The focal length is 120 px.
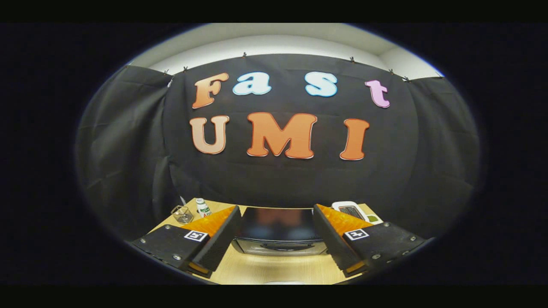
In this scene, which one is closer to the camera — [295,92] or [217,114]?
[295,92]

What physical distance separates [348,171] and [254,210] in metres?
0.620

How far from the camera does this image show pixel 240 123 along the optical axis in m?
0.734

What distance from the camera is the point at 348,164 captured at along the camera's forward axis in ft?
1.972

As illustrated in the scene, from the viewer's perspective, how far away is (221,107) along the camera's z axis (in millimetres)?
722

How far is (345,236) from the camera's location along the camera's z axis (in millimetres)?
66

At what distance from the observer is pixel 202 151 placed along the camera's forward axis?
0.875m

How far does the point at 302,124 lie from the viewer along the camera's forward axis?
0.626m

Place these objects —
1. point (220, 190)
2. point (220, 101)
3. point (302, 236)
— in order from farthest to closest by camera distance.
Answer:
point (220, 190) > point (220, 101) > point (302, 236)

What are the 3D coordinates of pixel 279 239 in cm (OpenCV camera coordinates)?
(6.0, 20.5, 34.4)

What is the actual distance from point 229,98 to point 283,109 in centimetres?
37.7

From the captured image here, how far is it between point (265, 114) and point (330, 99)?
431 millimetres

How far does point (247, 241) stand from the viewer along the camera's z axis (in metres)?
0.353

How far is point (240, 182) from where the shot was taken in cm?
88.8

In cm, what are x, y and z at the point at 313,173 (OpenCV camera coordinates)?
(32.7, -0.8, 70.8)

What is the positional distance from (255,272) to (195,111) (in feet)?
3.670

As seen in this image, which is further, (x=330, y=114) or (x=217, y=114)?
(x=217, y=114)

